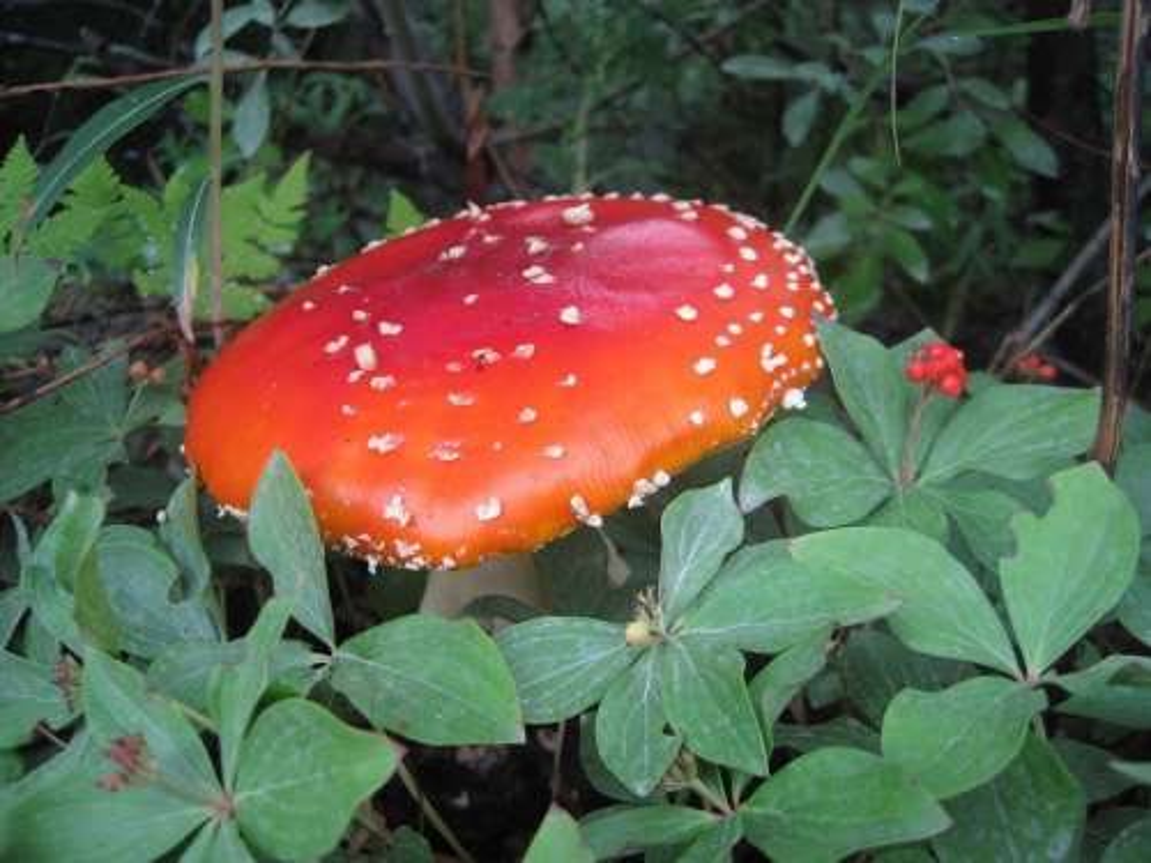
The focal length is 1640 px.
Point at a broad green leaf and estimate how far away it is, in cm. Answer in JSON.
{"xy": [915, 587], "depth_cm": 31.0}
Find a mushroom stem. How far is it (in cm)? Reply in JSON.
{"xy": [484, 585], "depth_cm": 48.0}
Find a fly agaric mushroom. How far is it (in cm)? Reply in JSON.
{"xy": [509, 371], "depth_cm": 38.5}
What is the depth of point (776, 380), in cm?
39.7
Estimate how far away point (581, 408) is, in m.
0.38
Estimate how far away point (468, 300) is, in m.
0.41
